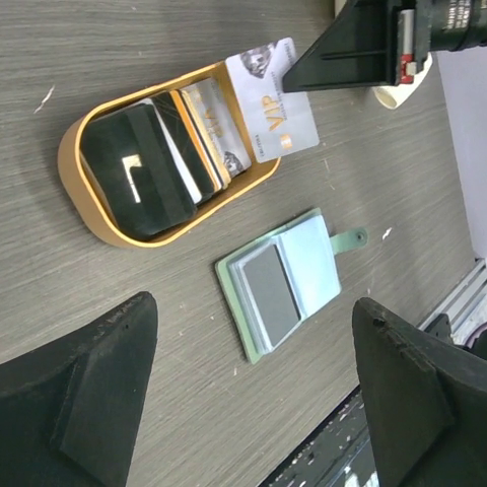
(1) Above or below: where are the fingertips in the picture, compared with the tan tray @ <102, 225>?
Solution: below
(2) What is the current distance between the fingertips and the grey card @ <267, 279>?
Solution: 0.27 m
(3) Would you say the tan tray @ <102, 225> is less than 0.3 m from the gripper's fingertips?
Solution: yes
